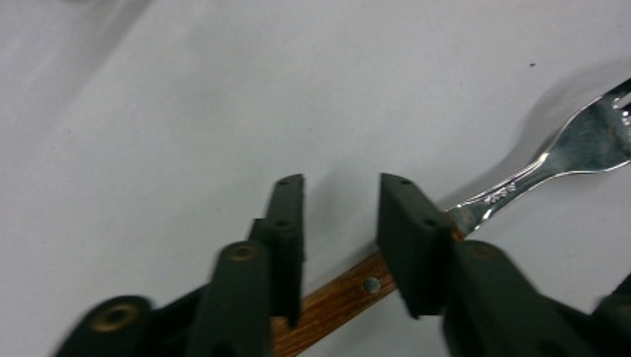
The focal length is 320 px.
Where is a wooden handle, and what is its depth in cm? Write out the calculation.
Location: (338, 301)
Opposite edges: (318, 291), (340, 324)
Apparent size = √((340 − 318)² + (324 − 291)²) = 40 px
Physical size ≈ 1.6 cm
Depth = focal length × physical size / apparent size = 320 × 1.6 / 40 = 12.8 cm
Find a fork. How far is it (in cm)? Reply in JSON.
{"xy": [590, 146], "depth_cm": 12.4}
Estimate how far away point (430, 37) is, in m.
0.125
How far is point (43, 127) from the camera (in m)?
0.131
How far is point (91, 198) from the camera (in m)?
0.131
